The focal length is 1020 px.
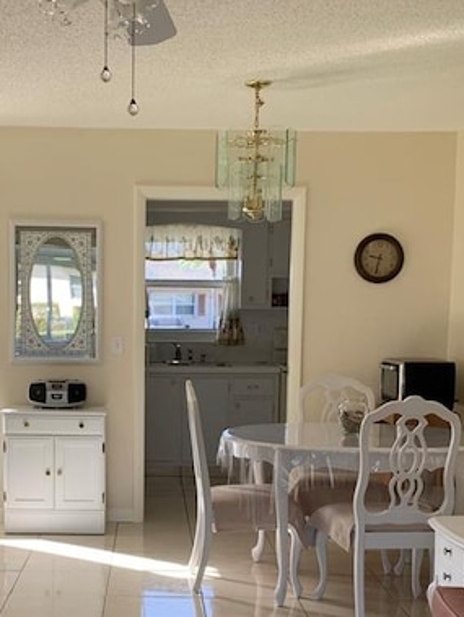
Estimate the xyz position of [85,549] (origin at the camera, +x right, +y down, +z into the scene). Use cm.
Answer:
(-85, 139, 572)

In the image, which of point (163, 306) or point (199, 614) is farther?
point (163, 306)

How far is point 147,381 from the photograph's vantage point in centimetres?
830

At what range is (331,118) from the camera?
19.9ft

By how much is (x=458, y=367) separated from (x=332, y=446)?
1.91 meters

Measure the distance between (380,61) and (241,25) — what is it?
2.86 feet

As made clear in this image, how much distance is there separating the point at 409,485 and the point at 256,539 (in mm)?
1801

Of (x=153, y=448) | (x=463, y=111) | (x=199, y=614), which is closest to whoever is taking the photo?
(x=199, y=614)

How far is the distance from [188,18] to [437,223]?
2.98 metres

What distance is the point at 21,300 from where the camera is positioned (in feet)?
20.8

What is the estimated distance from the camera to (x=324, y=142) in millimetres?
6517

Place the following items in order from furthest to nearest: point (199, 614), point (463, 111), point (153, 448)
1. point (153, 448)
2. point (463, 111)
3. point (199, 614)

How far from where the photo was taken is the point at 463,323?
20.6 feet

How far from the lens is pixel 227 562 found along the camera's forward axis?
5.50m

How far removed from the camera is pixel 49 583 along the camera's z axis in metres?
4.94

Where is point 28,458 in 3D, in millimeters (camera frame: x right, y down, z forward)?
(-1237, 907, 6053)

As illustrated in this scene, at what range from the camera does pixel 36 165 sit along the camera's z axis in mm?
6406

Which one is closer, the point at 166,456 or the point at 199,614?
the point at 199,614

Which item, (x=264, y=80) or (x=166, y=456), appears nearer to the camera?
(x=264, y=80)

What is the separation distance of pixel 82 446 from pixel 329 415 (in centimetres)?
153

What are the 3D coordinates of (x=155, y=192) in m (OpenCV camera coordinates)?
(-0.48, -0.71, 6.47)

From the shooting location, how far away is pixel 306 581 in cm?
509

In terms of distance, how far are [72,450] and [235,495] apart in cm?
156
